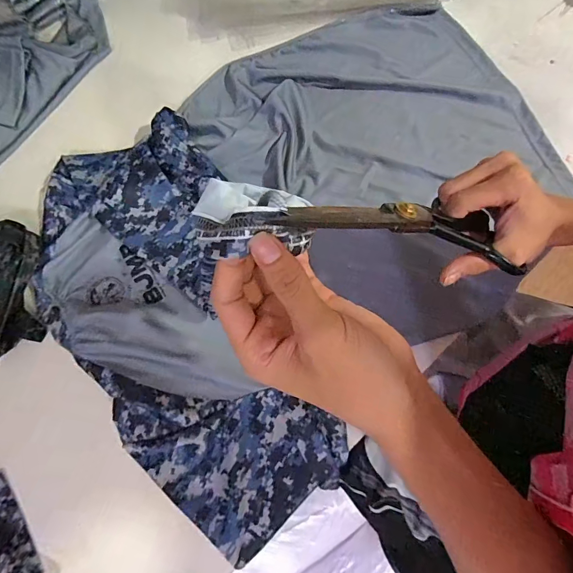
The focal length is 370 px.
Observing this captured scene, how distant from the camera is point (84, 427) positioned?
428mm

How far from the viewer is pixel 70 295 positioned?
464mm

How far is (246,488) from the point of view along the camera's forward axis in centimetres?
40.5

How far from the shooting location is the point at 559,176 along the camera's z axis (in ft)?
1.411

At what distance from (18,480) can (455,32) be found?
2.540ft

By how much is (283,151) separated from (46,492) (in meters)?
0.460

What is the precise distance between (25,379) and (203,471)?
22.9cm

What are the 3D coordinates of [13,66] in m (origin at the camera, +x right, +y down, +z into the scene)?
(-0.377, -0.311, 0.508)

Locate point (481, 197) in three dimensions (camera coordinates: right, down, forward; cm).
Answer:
(14.9, -6.9, 26.4)

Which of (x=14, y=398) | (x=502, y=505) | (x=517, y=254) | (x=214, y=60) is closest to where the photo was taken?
(x=502, y=505)

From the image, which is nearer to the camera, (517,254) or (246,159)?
(517,254)

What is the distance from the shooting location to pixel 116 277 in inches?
18.53

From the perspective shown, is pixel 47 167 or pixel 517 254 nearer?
pixel 517 254

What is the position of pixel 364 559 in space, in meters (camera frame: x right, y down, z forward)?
(0.208, 0.684, 1.016)

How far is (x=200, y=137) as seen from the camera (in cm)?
48.3

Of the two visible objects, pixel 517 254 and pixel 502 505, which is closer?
pixel 502 505

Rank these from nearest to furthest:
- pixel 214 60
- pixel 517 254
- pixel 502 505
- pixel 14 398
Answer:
pixel 502 505 → pixel 517 254 → pixel 14 398 → pixel 214 60

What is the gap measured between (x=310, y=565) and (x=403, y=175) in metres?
1.025

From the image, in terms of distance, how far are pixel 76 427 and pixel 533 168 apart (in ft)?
2.012

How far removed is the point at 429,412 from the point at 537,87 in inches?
19.52

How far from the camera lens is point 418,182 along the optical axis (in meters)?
0.449

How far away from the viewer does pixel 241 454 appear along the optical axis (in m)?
0.411

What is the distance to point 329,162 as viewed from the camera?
47.3cm
